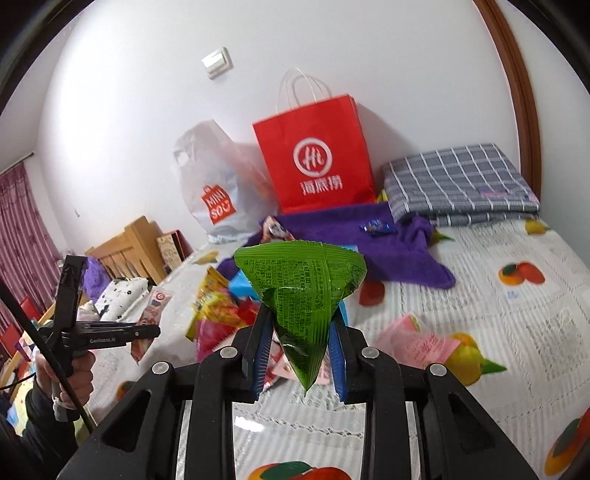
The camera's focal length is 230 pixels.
**How far away does the spot at pixel <352, 396> sit from the point where this was shot, in cm? Just the number.**
6.2

**i need the depth for the spot at pixel <155, 297>
I need it in cm. Just the number.**
27.1

**Straight-line distance, the spot at pixel <155, 297> to the spot at pixel <144, 286>, in cm? Just the number.**
101.3

**Not the pixel distance, the real one: how far is the spot at pixel <200, 265> from the spot at pixel <310, 91>, in cm? Just the number.**
51.1

**Give me the range from the camera to the spot at pixel <144, 286>. I need it in cm. Just the number.**
103.4

**Say which is nearer to the lens: the spot at pixel <200, 265> or the spot at pixel <406, 329>.**
spot at pixel <406, 329>

**Tell me how far into the scene the spot at pixel <278, 187> sits, measured from the camera. I need it in cm. Just the number.**
52.3

**Give the 3D distance separating the spot at pixel <406, 329> and the spot at pixel <278, 187>. I need it in cm. Just the number.**
43.0

